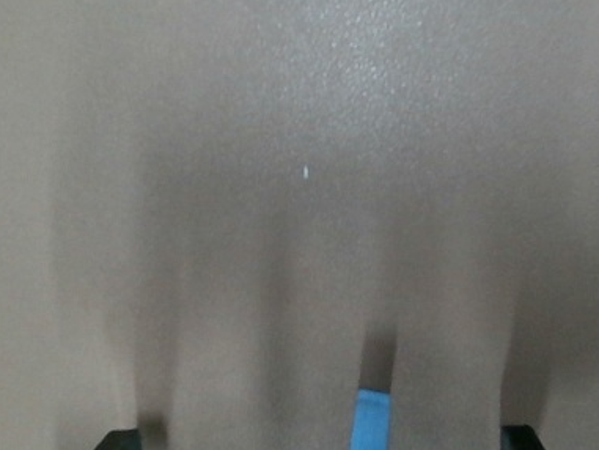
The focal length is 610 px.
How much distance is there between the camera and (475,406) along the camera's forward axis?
146 mm

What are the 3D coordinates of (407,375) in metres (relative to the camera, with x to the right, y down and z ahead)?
(0.027, 0.037, 0.148)

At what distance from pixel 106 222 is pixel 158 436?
0.056m

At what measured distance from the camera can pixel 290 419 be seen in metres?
0.153

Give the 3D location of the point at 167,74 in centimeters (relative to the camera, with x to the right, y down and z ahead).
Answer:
(-3.1, -3.6, 14.9)

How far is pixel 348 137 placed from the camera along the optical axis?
5.66 inches

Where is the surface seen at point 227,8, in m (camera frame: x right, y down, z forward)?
(-0.017, -0.051, 0.145)

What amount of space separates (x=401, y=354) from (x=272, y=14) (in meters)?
0.087

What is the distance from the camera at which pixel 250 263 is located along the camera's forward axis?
150 millimetres

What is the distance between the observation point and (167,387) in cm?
15.7

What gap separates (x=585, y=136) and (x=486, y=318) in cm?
4.9

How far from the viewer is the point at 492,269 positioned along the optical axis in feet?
0.466

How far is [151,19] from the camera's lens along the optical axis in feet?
0.485

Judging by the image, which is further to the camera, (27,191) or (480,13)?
(27,191)

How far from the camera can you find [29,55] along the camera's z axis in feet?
0.502

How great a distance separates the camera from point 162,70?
149 millimetres

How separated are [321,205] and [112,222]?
52mm

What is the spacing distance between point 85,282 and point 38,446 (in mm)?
45

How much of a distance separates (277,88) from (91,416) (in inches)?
3.73
